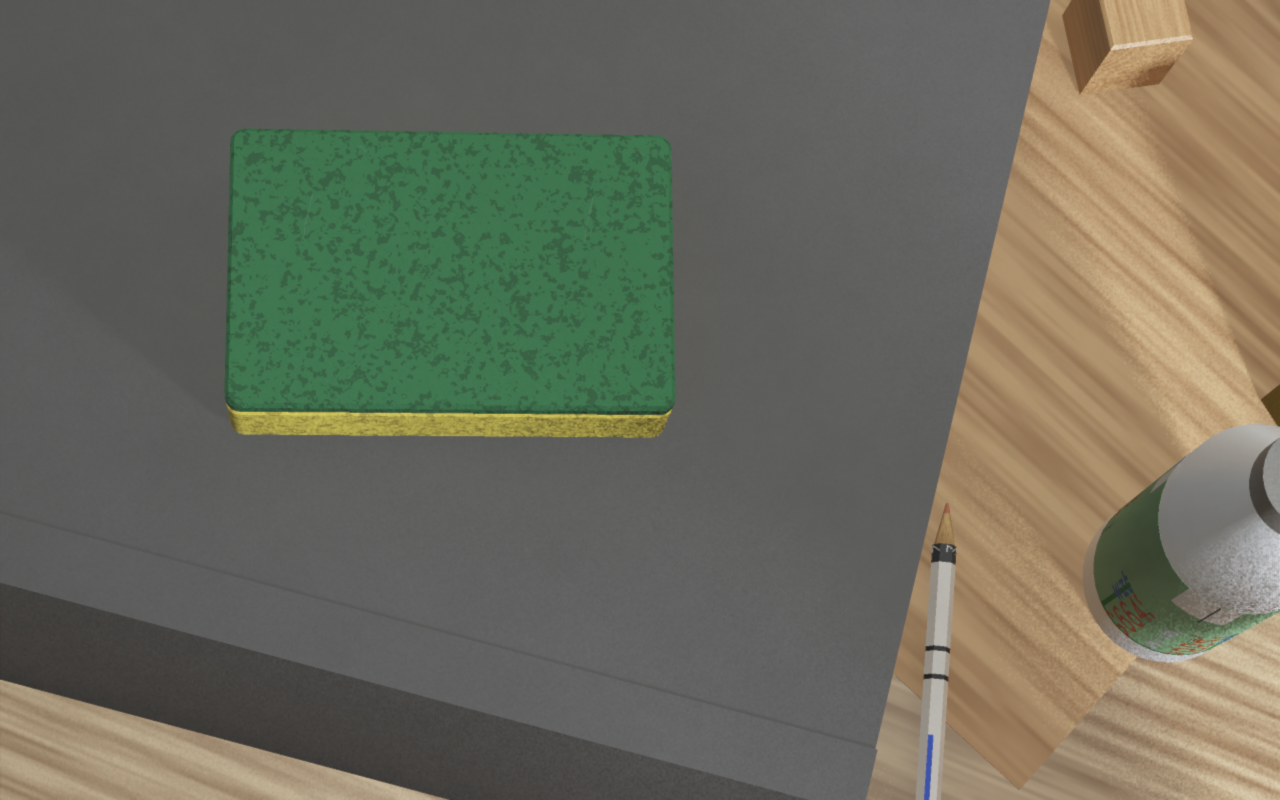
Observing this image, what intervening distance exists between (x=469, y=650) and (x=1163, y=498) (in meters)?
0.247

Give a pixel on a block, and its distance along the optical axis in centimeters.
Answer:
(1125, 41), 91.7 centimeters

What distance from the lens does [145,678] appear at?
78.1cm

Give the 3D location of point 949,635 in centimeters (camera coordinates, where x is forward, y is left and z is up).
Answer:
(90.4, -10.0, -7.6)

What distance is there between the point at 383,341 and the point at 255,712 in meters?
0.170

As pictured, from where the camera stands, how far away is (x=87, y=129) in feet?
2.309

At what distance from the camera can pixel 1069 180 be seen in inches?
37.46

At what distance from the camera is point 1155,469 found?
3.049 feet

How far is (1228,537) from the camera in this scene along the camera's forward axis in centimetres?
79.4

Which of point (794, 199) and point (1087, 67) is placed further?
point (1087, 67)

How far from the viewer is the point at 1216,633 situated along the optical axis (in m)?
0.857

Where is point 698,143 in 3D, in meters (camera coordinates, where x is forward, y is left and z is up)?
(0.717, -0.015, 0.066)

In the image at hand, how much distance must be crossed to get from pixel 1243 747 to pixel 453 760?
279 mm

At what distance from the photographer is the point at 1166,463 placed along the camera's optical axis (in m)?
0.930

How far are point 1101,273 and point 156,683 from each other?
1.161ft

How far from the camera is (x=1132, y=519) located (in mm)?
861

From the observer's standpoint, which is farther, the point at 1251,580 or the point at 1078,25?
the point at 1078,25
